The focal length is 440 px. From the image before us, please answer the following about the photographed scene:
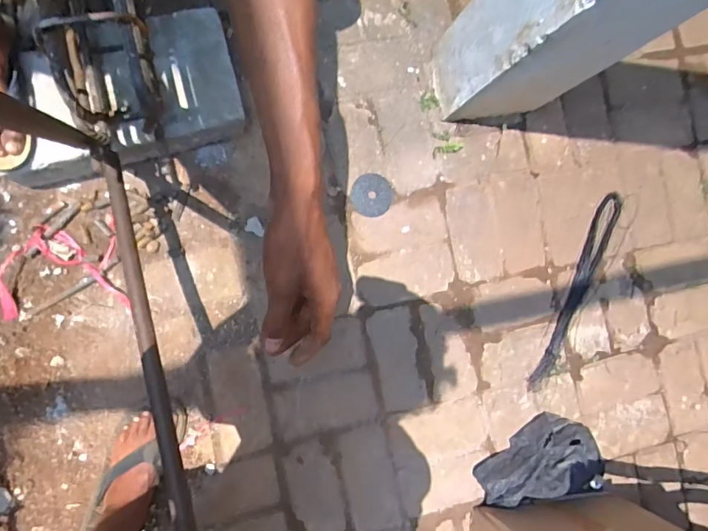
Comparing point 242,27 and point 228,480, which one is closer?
point 242,27

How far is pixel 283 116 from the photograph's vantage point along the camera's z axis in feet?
1.017

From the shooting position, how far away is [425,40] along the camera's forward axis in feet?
3.140

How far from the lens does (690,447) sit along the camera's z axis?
1112 mm

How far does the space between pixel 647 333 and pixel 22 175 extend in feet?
4.335

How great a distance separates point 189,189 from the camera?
0.812 metres

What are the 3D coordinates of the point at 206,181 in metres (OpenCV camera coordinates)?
(-0.290, -0.164, 0.831)

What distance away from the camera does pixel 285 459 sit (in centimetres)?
84.8

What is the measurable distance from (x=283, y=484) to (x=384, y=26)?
0.962 meters

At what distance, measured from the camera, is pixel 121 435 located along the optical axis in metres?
0.742

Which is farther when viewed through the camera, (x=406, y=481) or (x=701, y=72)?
(x=701, y=72)

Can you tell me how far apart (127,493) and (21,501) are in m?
0.189

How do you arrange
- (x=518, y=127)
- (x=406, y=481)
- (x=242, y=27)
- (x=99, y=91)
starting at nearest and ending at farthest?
(x=242, y=27), (x=99, y=91), (x=406, y=481), (x=518, y=127)

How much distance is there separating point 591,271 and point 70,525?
1171 millimetres

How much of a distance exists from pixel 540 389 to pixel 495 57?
2.244 ft

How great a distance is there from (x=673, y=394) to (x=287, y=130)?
1.192m

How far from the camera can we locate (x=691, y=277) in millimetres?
1138

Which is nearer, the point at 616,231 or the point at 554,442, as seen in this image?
the point at 554,442

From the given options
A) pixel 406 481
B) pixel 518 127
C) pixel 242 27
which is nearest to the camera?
pixel 242 27

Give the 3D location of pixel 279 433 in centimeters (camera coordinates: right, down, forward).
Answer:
(-14.6, 32.5, 84.1)

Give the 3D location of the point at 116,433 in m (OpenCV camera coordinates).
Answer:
(-0.424, 0.300, 0.743)

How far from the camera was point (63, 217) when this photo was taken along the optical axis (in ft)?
2.451

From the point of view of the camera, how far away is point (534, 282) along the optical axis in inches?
39.97
